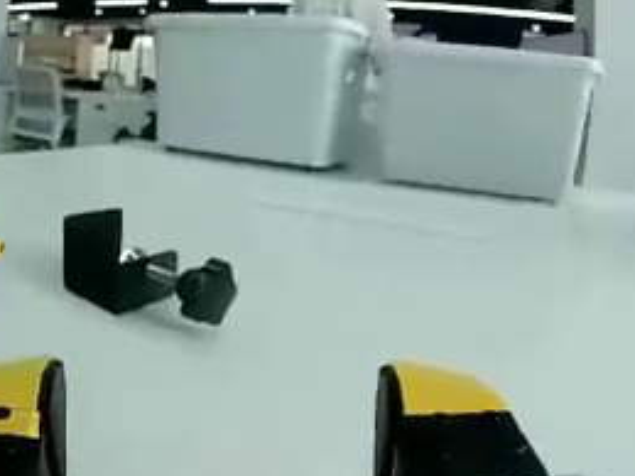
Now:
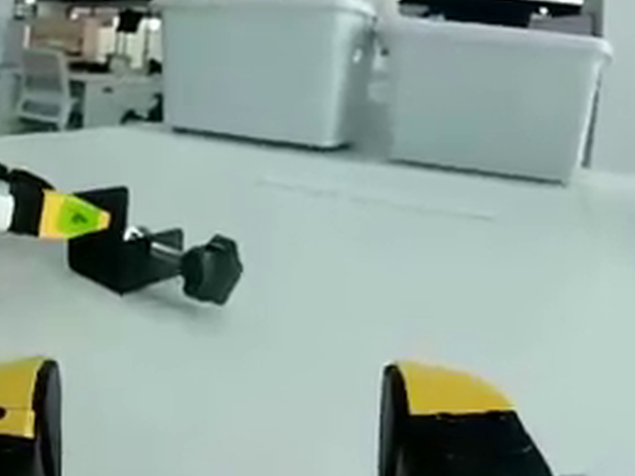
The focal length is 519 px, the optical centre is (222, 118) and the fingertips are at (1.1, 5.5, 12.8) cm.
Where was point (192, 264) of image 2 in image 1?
[188, 285]
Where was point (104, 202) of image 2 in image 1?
[98, 224]
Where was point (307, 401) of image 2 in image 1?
[301, 417]
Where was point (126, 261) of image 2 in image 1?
[121, 282]
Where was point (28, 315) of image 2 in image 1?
[25, 330]
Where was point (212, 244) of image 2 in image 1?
[207, 266]
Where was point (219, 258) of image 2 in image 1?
[214, 280]
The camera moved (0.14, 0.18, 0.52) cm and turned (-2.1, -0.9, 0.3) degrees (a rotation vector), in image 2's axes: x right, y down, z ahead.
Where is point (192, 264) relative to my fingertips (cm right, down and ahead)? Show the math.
Match in image 1: (188, 285)
Lens distortion: small
With the camera's turn undone = (188, 285) rotated by (2.1, 0.9, -0.3) degrees = (197, 264)
Parallax in x = 197 − 192 = 5 px, too small to triangulate
Estimated depth ≈ 26.4 cm
Right of the camera ≈ -1.6 cm
Down from the camera ≈ 7.6 cm
From the fingertips = (right, down, depth) − fingertips = (-1.6, 7.6, 26.4) − (1.1, 5.5, 12.8) = (-2.7, 2.1, 13.6) cm
If I closed now, would that point be between the fingertips? no
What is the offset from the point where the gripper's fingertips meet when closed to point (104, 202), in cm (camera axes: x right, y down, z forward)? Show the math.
Match in image 1: (98, 224)
Lens distortion: small
With the camera's turn undone = (98, 224) rotated by (2.1, 0.9, -0.3) degrees = (108, 205)
Parallax in x = 108 − 104 = 4 px, too small to triangulate
Estimated depth ≈ 32.8 cm
Right of the camera ≈ -7.7 cm
Down from the camera ≈ 5.5 cm
From the fingertips = (right, down, depth) − fingertips = (-7.7, 5.5, 32.8) − (1.1, 5.5, 12.8) = (-8.8, 0.0, 20.0) cm
If I closed now, would that point be between the fingertips? no
